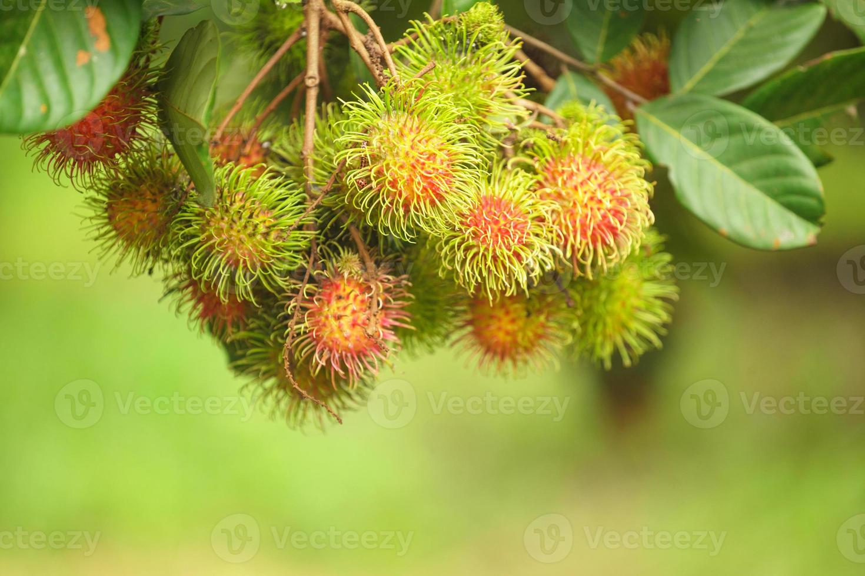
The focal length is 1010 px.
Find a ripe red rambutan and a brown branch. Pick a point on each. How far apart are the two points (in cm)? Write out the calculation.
Ripe red rambutan: pixel (351, 321), depth ≈ 34.6 cm
Brown branch: pixel (577, 64), depth ≈ 43.8 cm
Offset in the image plane ≈ 14.1 cm
Depth offset = 43.8 − 34.6 = 9.2 cm
Distance = √(offset in the image plane² + depth offset²) = √(14.1² + 9.2²) = 16.8 cm
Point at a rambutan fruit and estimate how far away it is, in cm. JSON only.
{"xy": [594, 187], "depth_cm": 36.3}
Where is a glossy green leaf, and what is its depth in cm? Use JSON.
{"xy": [734, 170], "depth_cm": 41.3}
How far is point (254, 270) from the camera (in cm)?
34.5
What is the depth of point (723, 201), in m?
0.412
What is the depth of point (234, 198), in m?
0.345
